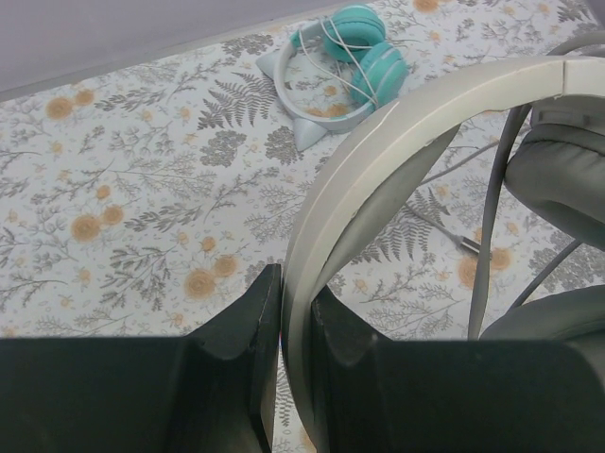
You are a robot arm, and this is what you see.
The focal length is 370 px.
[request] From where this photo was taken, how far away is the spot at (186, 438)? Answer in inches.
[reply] 1.5 inches
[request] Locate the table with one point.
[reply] (143, 189)
